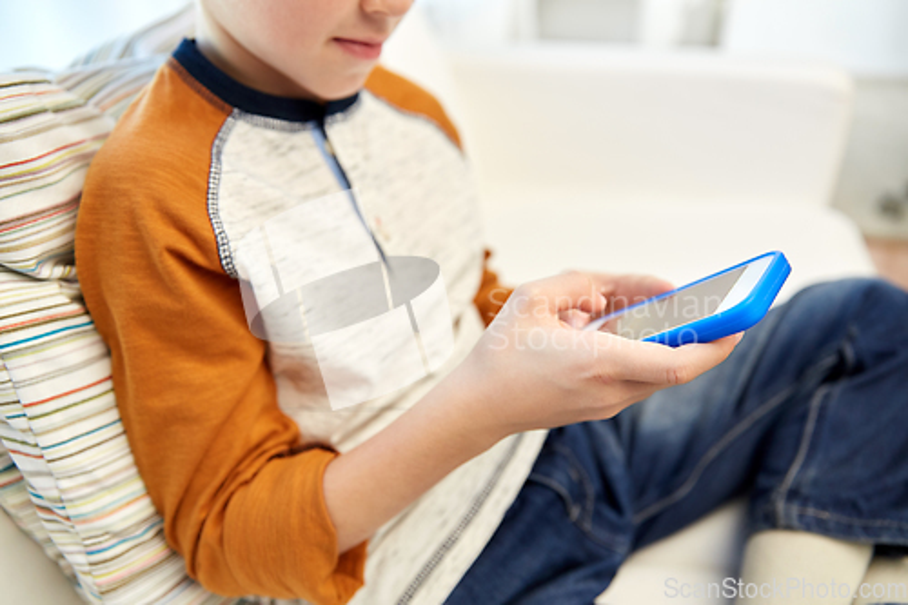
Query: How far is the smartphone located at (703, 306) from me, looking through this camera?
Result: 0.45m.
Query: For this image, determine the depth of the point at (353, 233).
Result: 0.57m.
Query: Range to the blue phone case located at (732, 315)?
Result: 0.41m.
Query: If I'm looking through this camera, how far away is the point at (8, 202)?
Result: 0.48m.
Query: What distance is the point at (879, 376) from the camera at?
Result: 0.63m.
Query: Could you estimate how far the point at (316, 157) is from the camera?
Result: 0.58m.
